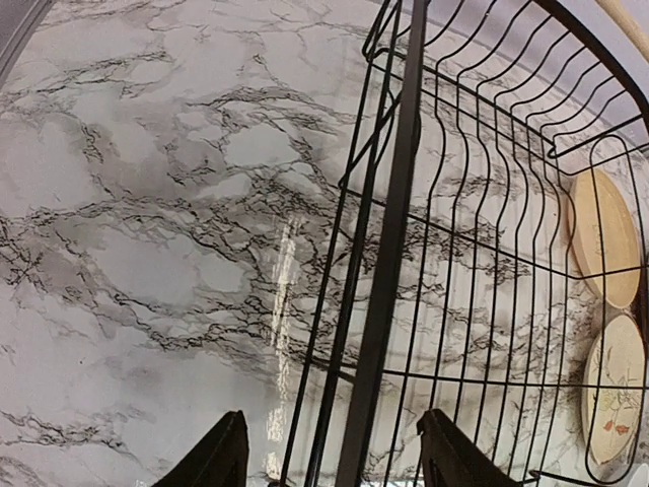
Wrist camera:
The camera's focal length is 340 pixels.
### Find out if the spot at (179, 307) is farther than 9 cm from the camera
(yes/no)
yes

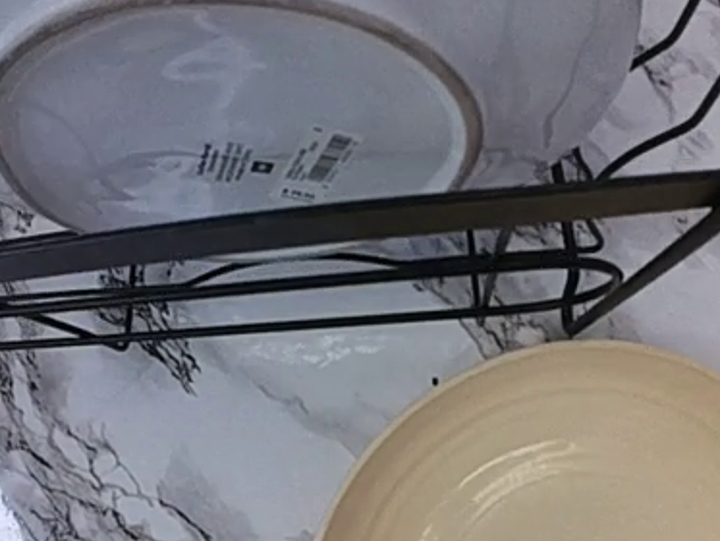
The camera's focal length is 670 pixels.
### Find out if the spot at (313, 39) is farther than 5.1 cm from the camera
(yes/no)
yes

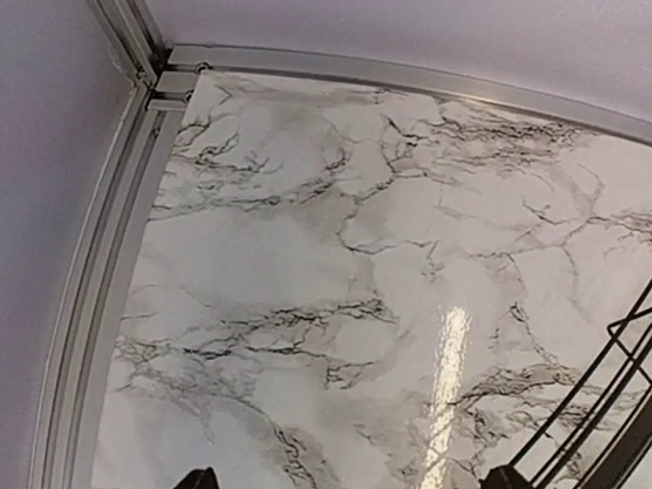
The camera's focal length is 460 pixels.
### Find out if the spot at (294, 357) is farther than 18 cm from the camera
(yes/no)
yes

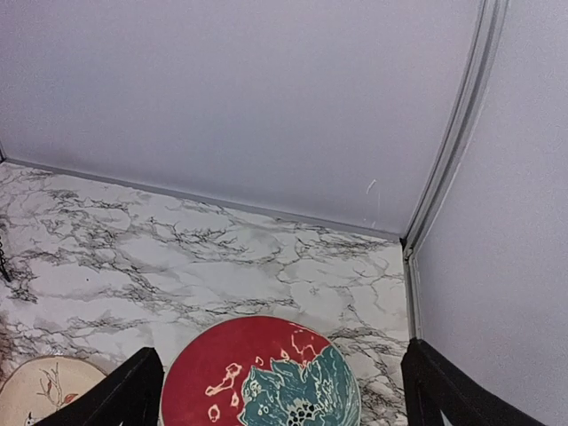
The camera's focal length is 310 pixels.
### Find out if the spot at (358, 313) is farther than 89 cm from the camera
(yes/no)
no

